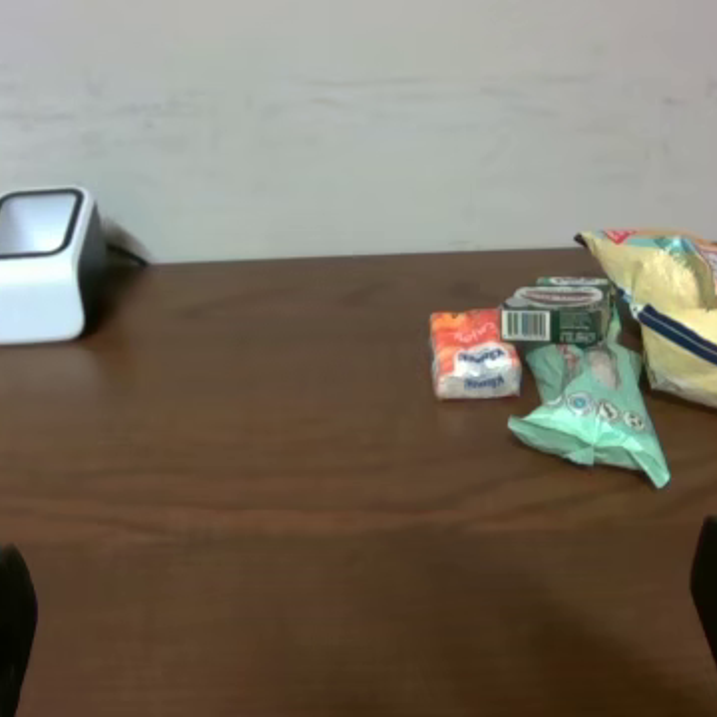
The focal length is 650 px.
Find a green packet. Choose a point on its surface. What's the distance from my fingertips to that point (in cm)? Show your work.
Where the fingertips would meet: at (345, 593), depth ≈ 9.5 cm
Green packet: at (588, 427), depth ≈ 33.8 cm
Forward = object depth - fingertip depth = 33.8 - 9.5 = 24.3 cm
Right of the fingertips ≈ 12.7 cm
Down from the fingertips ≈ 0.3 cm
Distance = sqrt(forward^2 + right^2 + down^2) = sqrt(24.3^2 + 12.7^2 + 0.3^2) = 27.4 cm
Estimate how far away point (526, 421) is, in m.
0.349
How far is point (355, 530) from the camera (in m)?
0.325
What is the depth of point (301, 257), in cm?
61.4
